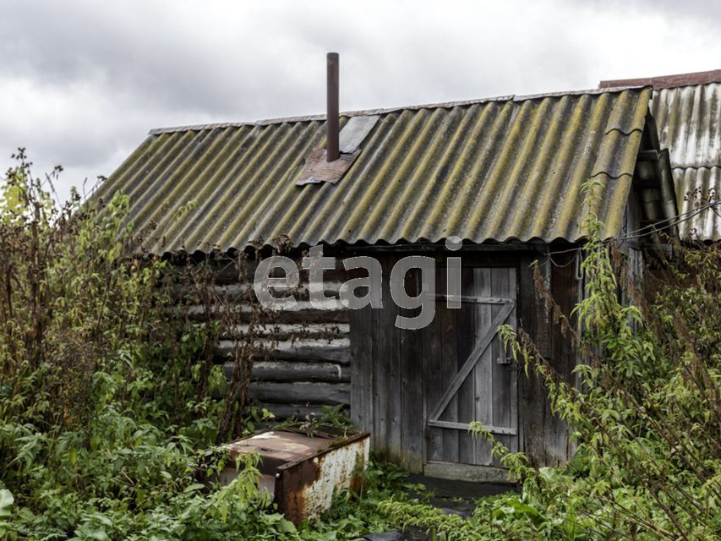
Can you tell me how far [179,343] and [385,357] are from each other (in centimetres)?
240

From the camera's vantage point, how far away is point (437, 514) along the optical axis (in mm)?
4688

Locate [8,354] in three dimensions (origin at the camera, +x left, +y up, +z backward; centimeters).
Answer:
(257, -61, -529)

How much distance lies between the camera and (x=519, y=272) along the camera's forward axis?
295 inches

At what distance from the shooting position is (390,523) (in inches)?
249

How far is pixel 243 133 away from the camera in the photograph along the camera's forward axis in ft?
38.1

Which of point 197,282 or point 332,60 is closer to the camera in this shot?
point 197,282

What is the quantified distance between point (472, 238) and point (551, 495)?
3.29 m

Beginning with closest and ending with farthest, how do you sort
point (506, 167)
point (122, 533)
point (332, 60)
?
point (122, 533), point (506, 167), point (332, 60)

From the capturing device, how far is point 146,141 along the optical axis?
40.1ft

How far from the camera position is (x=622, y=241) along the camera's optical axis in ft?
25.0

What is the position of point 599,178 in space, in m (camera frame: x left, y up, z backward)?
(-2.44, 0.94, -7.43)

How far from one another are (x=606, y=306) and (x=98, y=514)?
4285 mm

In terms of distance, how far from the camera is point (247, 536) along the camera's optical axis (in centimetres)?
535

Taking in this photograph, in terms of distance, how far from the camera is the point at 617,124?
8.30 meters

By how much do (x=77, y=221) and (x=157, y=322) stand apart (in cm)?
156

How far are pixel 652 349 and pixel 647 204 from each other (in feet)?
12.3

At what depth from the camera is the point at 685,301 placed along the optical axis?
23.9ft

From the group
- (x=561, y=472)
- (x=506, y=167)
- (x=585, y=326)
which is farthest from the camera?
(x=506, y=167)

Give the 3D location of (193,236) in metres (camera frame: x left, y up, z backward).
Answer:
(2.10, 0.43, -9.14)

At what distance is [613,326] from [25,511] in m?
4.95

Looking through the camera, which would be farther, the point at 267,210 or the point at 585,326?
the point at 267,210
